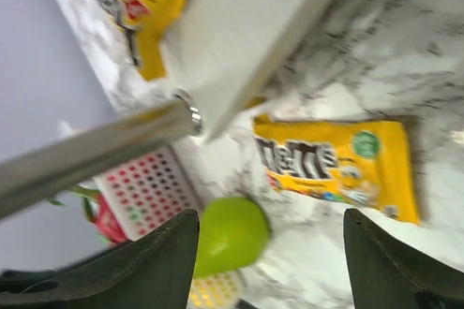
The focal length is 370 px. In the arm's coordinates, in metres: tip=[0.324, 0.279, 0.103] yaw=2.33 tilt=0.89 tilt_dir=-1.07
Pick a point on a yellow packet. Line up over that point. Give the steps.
Yellow packet: pixel (353, 163)
Spot straight below the gripper: (389, 145)
Gap right in the picture: about -0.016 m
Gap up in the picture: about -0.019 m
Picture right, in the arm's axes = (cos(yaw), sin(yaw)) = (cos(2.33), sin(2.33)) = (-0.688, 0.725)
Picture up, in the arm's axes = (-sin(yaw), cos(yaw)) = (-0.725, -0.688)
Move = gap right * picture right + gap up * picture up = -0.016 * (-0.688, 0.725) + (-0.019) * (-0.725, -0.688) = (0.025, 0.001) m
New position = tip + move = (0.324, 0.279) + (0.025, 0.001) = (0.349, 0.280) m
Distance to move = sqrt(0.025^2 + 0.001^2) = 0.025 m
Lined up before the move (within 0.02 m)? 0.025 >= 0.02, so no
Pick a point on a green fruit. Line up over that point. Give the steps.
Green fruit: pixel (232, 230)
Spot straight below the gripper: (389, 145)
Gap right in the picture: about -0.122 m
Gap up in the picture: about -0.146 m
Picture right, in the arm's axes = (cos(yaw), sin(yaw)) = (cos(2.33), sin(2.33)) = (-0.688, 0.725)
Picture up, in the arm's axes = (-sin(yaw), cos(yaw)) = (-0.725, -0.688)
Move = gap right * picture right + gap up * picture up = -0.122 * (-0.688, 0.725) + (-0.146) * (-0.725, -0.688) = (0.190, 0.012) m
New position = tip + move = (0.324, 0.279) + (0.190, 0.012) = (0.514, 0.291) m
Distance to move = sqrt(0.190^2 + 0.012^2) = 0.190 m
Lined up before the move (within 0.02 m)? 0.190 >= 0.02, so no
